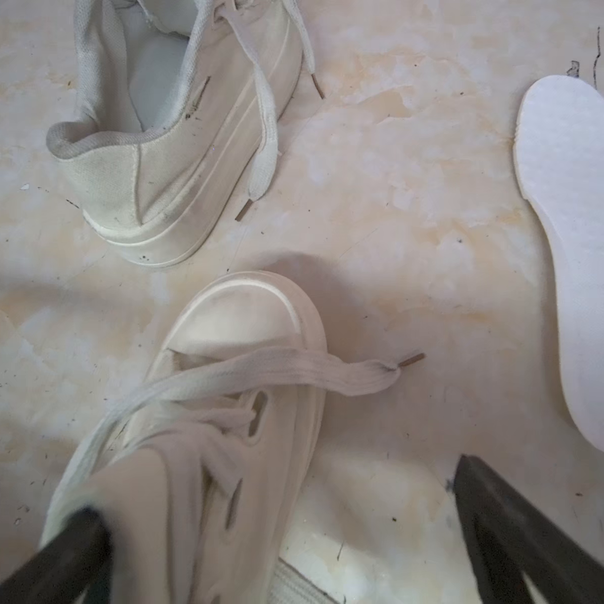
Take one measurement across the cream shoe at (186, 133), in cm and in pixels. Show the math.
Real size ≈ 13.5 cm
Endpoints: (48, 133), (277, 133)
Size in the image = 277 - 48 = 229 px
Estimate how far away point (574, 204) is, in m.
0.224
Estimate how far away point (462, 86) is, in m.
0.268
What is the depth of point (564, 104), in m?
0.246
